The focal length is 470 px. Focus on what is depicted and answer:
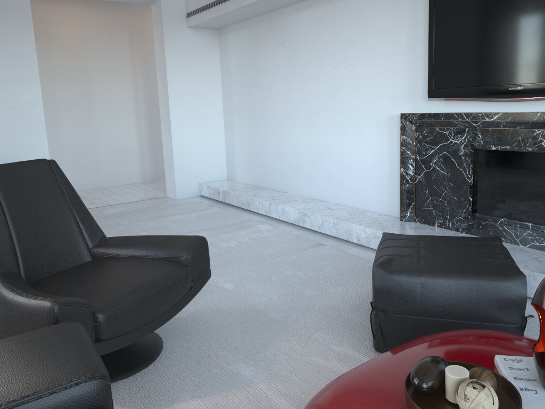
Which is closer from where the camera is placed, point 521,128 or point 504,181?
point 521,128

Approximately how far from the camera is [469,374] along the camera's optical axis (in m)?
1.05

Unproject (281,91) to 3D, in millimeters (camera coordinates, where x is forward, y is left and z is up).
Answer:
(4532, -89, 900)

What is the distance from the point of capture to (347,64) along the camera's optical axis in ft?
12.3

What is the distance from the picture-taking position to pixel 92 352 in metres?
1.22

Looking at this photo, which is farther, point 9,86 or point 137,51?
point 137,51

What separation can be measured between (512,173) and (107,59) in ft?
17.4

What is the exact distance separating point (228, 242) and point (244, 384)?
186 cm

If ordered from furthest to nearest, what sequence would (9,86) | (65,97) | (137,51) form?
1. (137,51)
2. (65,97)
3. (9,86)

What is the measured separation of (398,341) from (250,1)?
321 cm

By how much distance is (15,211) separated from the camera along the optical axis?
1959 mm

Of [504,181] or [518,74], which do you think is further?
[504,181]

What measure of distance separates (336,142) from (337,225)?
0.80 m

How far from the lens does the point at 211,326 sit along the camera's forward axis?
86.5 inches

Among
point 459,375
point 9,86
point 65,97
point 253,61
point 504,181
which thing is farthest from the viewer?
point 65,97

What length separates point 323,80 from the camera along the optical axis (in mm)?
4012

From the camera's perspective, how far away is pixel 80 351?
1.21m

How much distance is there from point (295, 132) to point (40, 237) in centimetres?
279

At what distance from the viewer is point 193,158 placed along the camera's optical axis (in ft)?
17.8

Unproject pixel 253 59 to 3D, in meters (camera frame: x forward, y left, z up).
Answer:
(4.87, 0.20, 1.30)

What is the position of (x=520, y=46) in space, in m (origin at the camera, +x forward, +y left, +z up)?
(2.49, -1.31, 0.74)

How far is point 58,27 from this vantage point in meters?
5.92

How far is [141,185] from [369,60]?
400cm
